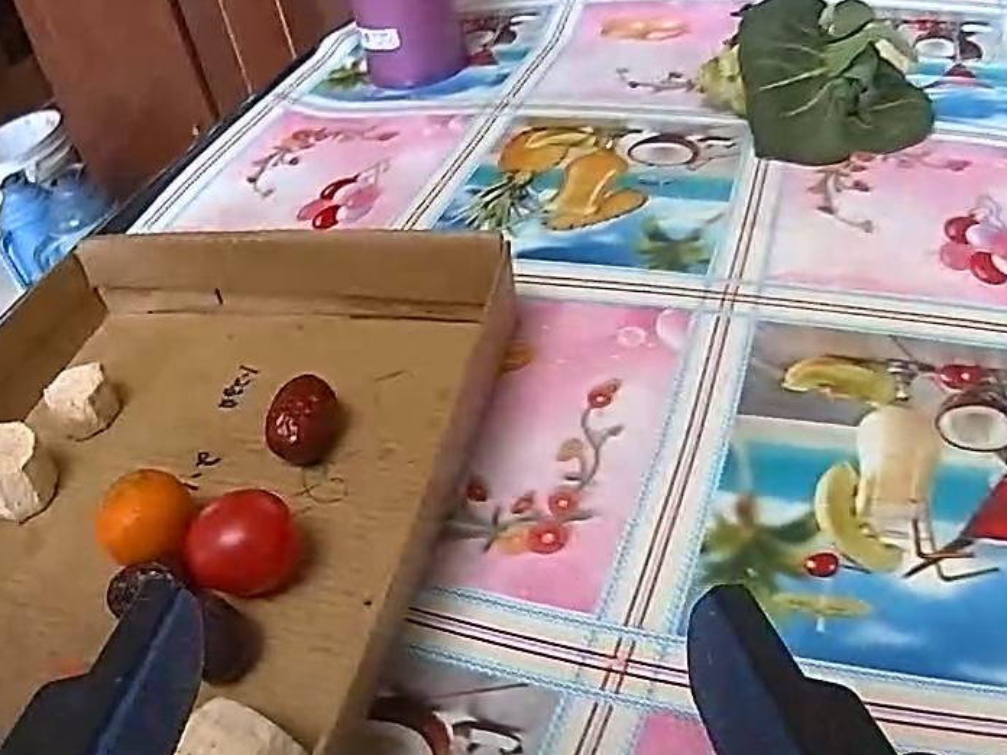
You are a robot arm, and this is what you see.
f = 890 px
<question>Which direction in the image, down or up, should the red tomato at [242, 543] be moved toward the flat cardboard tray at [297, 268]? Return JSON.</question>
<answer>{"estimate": "up"}</answer>
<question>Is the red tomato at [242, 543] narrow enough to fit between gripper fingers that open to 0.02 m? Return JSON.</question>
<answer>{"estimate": false}</answer>
